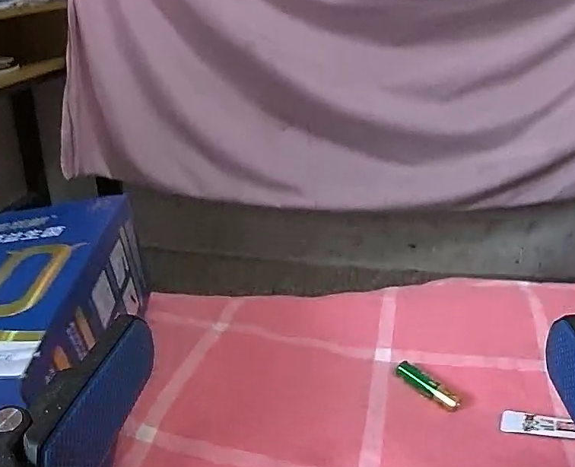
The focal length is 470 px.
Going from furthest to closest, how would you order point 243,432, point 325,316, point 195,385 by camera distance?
point 325,316 → point 195,385 → point 243,432

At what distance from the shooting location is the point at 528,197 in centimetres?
93.4

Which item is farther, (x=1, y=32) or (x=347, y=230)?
(x=347, y=230)

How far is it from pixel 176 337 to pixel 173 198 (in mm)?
982

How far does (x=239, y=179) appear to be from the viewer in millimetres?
1023

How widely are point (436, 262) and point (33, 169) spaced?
1167 millimetres

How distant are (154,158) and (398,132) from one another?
1.792 ft

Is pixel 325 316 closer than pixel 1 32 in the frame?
Yes

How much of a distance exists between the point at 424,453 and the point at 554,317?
0.494 ft

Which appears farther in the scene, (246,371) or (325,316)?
(325,316)

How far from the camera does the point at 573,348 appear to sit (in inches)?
3.40

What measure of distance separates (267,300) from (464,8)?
77.3 centimetres

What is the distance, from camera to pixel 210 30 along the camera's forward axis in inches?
34.99

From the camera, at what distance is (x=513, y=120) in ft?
2.846

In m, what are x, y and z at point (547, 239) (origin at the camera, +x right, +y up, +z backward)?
(0.654, -0.026, -1.053)

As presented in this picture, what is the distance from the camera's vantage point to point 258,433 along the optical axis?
204 millimetres

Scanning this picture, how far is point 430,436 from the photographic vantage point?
198 mm

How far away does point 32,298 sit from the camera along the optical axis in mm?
172

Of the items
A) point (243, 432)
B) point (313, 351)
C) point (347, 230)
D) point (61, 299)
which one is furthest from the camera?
point (347, 230)

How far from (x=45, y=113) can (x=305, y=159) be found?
2.570 feet

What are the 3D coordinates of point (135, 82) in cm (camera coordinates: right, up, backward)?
(-34.3, 32.2, -95.4)

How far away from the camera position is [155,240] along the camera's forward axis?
1291 millimetres

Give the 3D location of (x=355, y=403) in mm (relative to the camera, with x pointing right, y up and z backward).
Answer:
(32, -86, -222)
